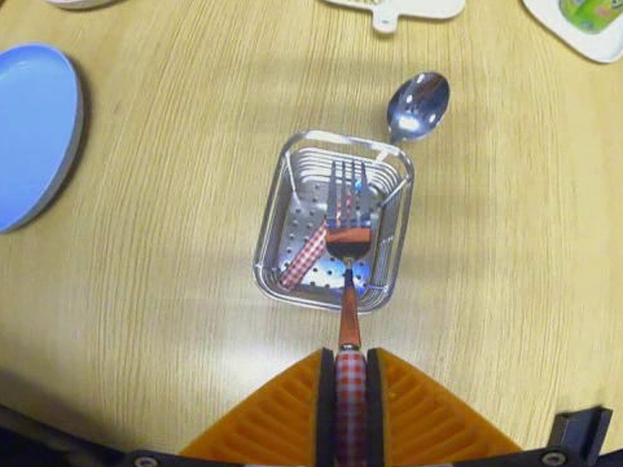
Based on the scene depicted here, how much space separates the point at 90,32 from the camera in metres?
0.35

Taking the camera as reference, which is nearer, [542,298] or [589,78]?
[542,298]

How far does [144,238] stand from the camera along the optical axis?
1.044ft

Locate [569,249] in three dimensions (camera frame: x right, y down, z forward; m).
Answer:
(0.209, 0.021, 0.302)

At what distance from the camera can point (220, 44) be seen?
1.122ft

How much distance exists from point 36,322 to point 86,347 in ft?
0.19

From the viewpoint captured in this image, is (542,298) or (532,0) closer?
(542,298)

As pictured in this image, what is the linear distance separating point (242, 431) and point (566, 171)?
1.112ft

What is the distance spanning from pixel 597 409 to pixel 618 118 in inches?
12.38

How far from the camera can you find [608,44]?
32.3cm

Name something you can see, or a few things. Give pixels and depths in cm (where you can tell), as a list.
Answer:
- blue plate (7, 137): 32.8 cm
- metal cutlery holder (280, 210): 28.0 cm
- spoon (419, 106): 25.1 cm
- round wooden table (575, 217): 30.6 cm
- fork (349, 307)

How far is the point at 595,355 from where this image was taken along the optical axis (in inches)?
11.33

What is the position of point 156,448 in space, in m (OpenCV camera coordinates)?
(-0.134, 0.211, 0.297)

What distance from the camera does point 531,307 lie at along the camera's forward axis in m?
0.30

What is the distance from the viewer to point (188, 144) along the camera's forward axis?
1.077ft

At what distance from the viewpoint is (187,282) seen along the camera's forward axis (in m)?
0.31

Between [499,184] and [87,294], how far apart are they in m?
0.35

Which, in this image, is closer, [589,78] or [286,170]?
[286,170]
